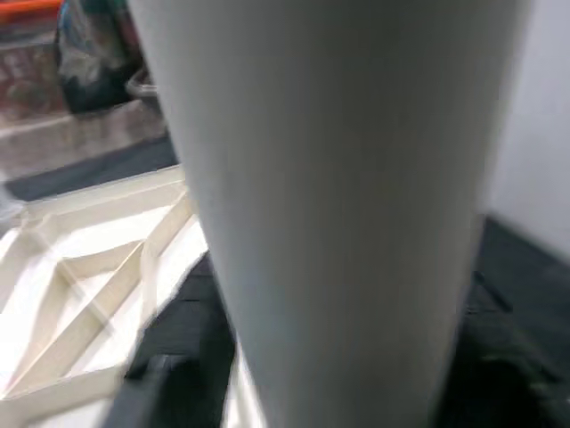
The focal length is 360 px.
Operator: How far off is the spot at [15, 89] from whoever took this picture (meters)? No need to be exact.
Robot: 0.85
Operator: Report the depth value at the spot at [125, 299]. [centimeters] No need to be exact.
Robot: 36
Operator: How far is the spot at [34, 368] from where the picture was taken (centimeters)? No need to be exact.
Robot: 29
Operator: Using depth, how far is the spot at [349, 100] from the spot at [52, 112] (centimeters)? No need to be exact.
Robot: 107
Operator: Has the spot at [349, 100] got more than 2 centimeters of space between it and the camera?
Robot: Yes
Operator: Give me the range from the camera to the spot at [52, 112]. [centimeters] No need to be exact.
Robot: 90
